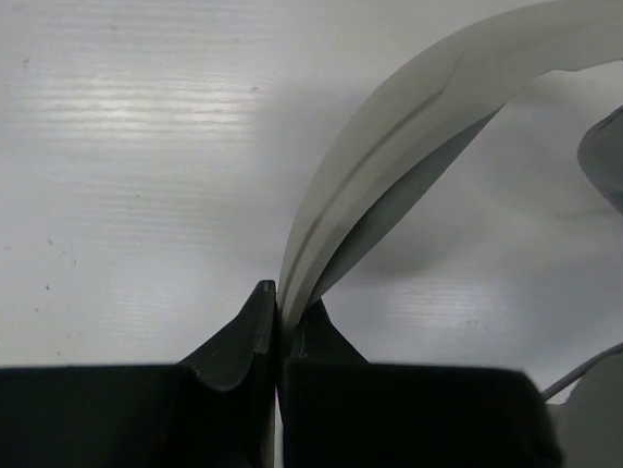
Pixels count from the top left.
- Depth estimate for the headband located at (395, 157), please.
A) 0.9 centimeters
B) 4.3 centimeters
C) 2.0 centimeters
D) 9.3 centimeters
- D) 9.3 centimeters
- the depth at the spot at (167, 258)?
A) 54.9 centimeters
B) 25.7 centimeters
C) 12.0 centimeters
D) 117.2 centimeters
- B) 25.7 centimeters
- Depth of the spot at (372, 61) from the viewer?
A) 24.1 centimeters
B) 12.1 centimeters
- A) 24.1 centimeters
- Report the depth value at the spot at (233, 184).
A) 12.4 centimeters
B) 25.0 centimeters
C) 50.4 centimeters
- B) 25.0 centimeters
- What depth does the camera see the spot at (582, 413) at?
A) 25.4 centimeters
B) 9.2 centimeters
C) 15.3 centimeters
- C) 15.3 centimeters
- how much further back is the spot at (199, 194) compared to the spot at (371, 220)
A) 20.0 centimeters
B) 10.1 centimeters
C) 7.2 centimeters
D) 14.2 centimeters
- D) 14.2 centimeters
